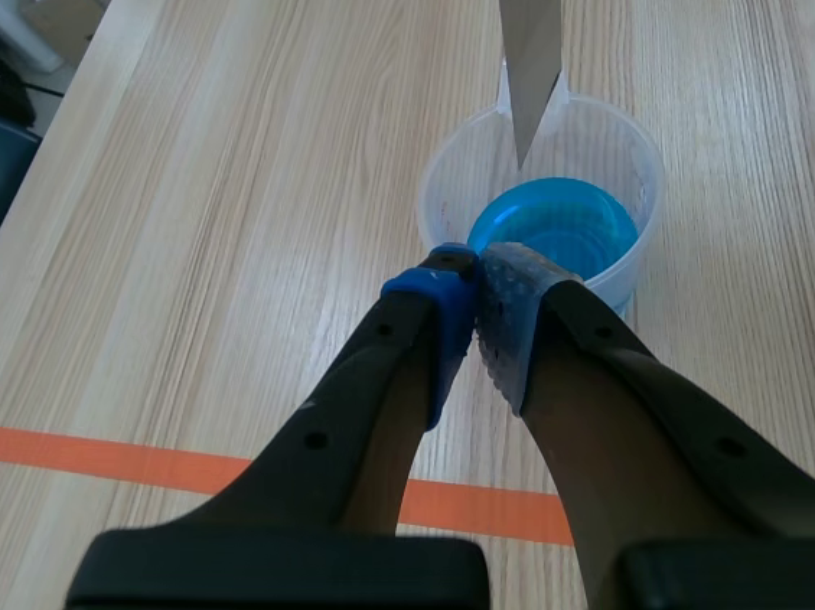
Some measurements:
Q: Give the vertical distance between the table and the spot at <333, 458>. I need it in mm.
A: 211 mm
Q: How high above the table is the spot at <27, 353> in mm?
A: 0 mm
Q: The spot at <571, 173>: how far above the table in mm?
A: 43 mm
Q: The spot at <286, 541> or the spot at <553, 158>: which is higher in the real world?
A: the spot at <286, 541>
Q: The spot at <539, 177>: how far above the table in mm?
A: 38 mm
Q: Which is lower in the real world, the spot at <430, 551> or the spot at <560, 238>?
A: the spot at <560, 238>
